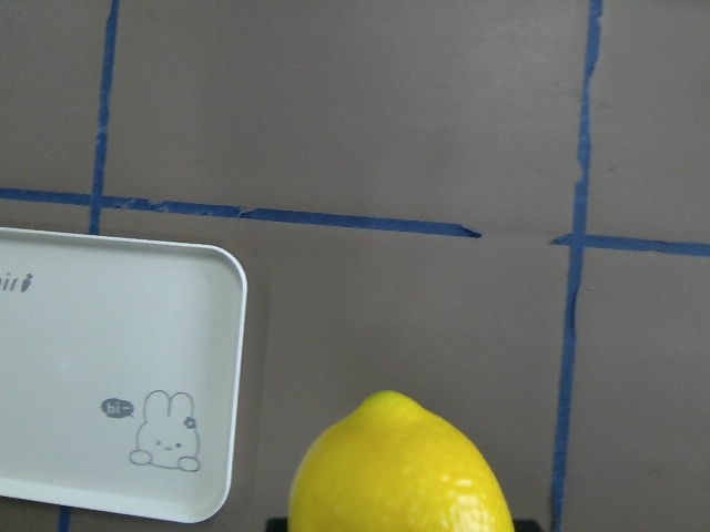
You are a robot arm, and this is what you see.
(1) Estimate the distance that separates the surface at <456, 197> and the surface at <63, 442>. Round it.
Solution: 15 in.
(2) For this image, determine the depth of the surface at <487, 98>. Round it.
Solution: 16 in.
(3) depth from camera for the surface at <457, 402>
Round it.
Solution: 16 in.
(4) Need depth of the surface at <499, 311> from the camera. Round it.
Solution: 16 in.
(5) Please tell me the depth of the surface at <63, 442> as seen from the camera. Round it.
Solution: 17 in.
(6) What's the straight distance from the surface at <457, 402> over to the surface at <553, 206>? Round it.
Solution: 7 in.
